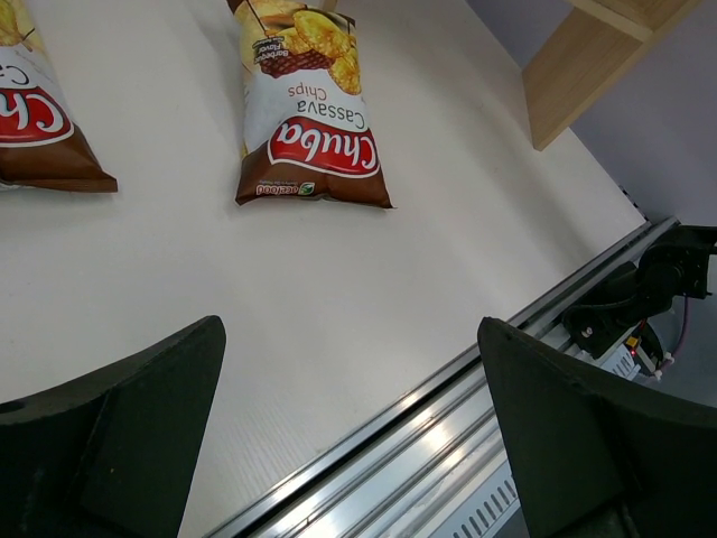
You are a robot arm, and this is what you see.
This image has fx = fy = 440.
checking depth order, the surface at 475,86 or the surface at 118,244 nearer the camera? The surface at 118,244.
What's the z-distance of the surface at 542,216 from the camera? 63.4 cm.
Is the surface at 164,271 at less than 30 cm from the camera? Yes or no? No.
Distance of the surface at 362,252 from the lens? 48.5 cm.
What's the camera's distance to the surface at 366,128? 49.2 cm.
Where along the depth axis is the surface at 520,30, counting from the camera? 79.9 cm.
